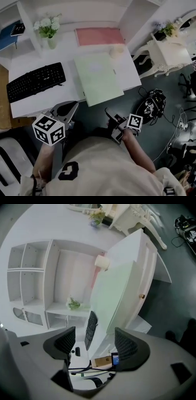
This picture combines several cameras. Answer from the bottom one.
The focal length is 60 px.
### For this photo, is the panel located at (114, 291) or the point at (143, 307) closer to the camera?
the panel located at (114, 291)

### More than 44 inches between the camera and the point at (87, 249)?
no

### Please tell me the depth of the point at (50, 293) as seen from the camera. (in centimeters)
approx. 55.1 centimeters

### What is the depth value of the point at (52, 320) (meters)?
approx. 0.665 meters

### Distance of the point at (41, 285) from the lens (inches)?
approx. 21.6 inches

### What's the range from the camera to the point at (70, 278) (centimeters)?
approx. 64.5 centimeters

